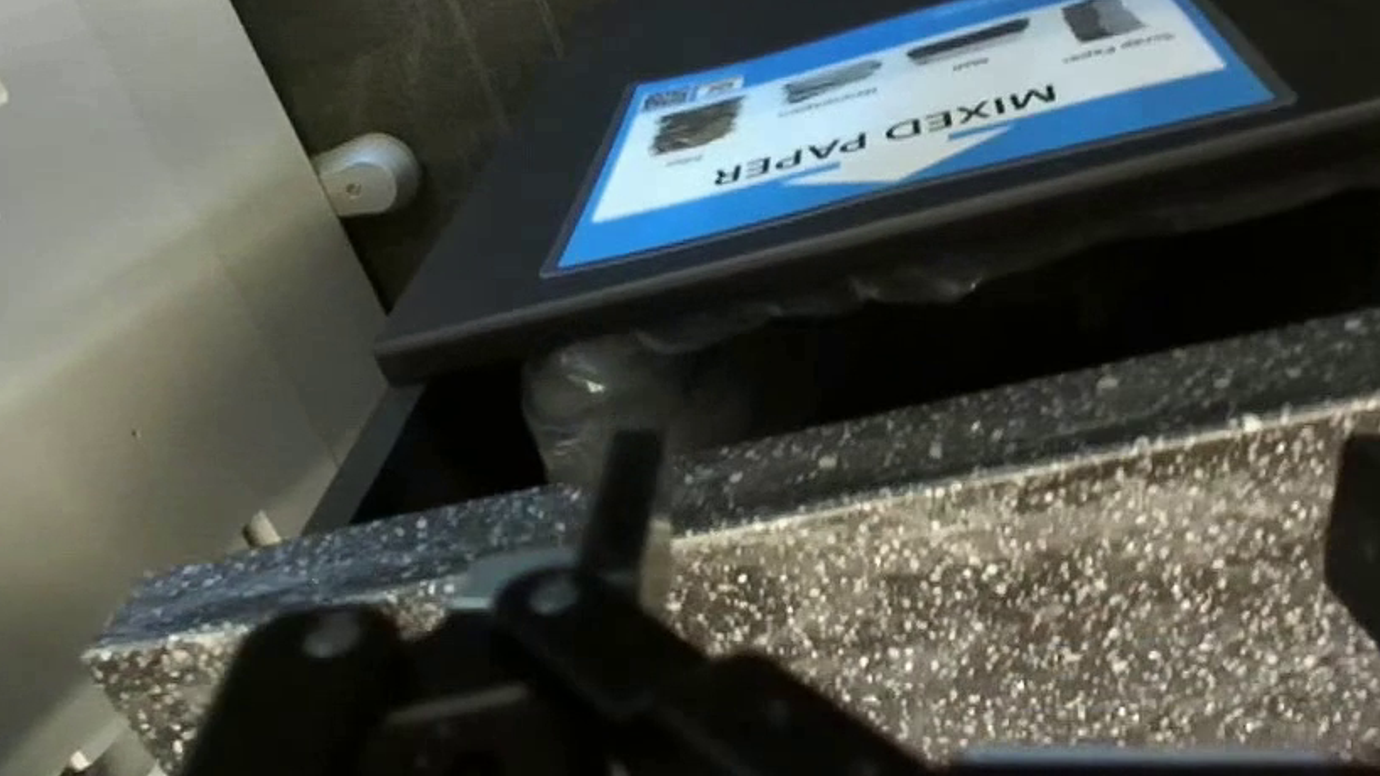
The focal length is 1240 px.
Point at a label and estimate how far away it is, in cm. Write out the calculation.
Pixel: (1075, 59)
Opposite edges: (594, 175), (1218, 27)
Size in the image = sqrt((1218 - 594)^2 + (175 - 27)^2) = 641 px
Actual size ≈ 28.2 cm
Distance from the camera = focal length * actual size / size in the image = 1240 * 28.2 / 641 = 54.6 cm
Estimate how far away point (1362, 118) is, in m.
0.425
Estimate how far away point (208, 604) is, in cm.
33.3
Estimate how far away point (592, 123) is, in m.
0.651
